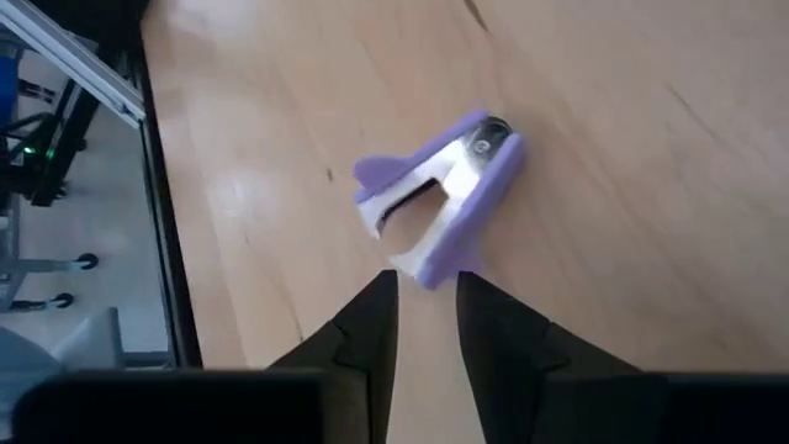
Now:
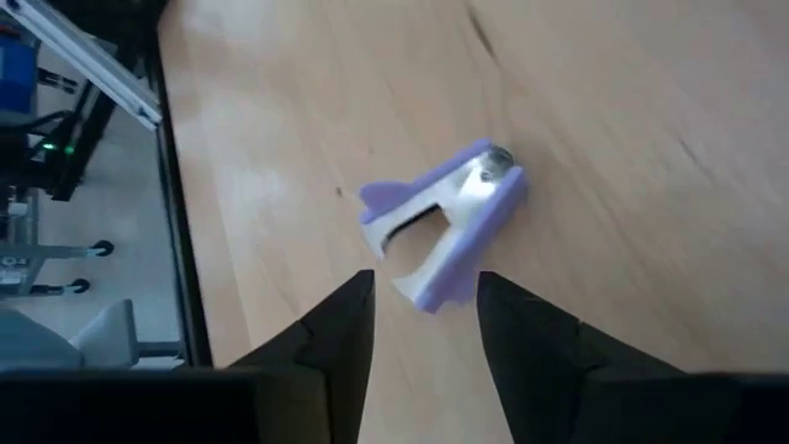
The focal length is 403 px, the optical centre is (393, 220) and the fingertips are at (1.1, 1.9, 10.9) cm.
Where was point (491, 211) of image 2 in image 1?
[489, 182]
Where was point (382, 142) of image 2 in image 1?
[373, 122]
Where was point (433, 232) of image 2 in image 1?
[429, 207]
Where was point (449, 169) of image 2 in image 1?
[446, 142]
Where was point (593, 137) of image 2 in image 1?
[591, 103]
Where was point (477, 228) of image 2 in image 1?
[476, 201]
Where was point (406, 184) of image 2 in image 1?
[401, 159]
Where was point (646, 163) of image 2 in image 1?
[646, 127]
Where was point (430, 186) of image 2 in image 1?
[427, 161]
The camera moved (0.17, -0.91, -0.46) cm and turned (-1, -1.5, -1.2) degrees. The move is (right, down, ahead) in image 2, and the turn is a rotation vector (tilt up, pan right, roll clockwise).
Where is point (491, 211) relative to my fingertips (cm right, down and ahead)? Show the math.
In image 1: (489, 182)
Lens distortion: small
Without the rotation = (489, 182) rotated by (1, 1.5, 1.2) degrees = (501, 177)
Disparity in y = 177 − 211 = -34 px
Pixels from centre = 177 − 220 = -43 px
Depth = (focal length × move down − pixels from centre × move ahead) ÷ disparity = (403 × (-0.91) − (-43) × (-0.46)) ÷ (-34) = (-366.73 − 19.78) ÷ (-34) = -386.51 ÷ (-34) = 11.4 cm
Right of the camera = (x − centre x) × depth ÷ focal length = (491 − 393) × 11.4 ÷ 403 = 2.8 cm
Down from the camera = (y − centre y) × depth ÷ focal length = (211 − 220) × 11.4 ÷ 403 = -0.3 cm
From the fingertips = (right, down, depth) − fingertips = (2.8, -0.3, 11.4) − (1.1, 1.9, 10.9) = (1.7, -2.2, 0.5) cm
Between the fingers? maybe
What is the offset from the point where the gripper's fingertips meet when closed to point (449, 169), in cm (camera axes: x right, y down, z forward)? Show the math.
In image 1: (446, 142)
Lens distortion: small
Without the rotation = (446, 142) rotated by (1, 1.5, 1.2) degrees = (459, 136)
Disparity in y = 136 − 169 = -33 px
Pixels from centre = 136 − 220 = -84 px
Depth = (focal length × move down − pixels from centre × move ahead) ÷ disparity = (403 × (-0.91) − (-84) × (-0.46)) ÷ (-33) = (-366.73 − 38.64) ÷ (-33) = -405.37 ÷ (-33) = 12.3 cm
Right of the camera = (x − centre x) × depth ÷ focal length = (449 − 393) × 12.3 ÷ 403 = 1.7 cm
Down from the camera = (y − centre y) × depth ÷ focal length = (169 − 220) × 12.3 ÷ 403 = -1.6 cm
From the fingertips = (right, down, depth) − fingertips = (1.7, -1.6, 12.3) − (1.1, 1.9, 10.9) = (0.6, -3.5, 1.4) cm
Between the fingers? no
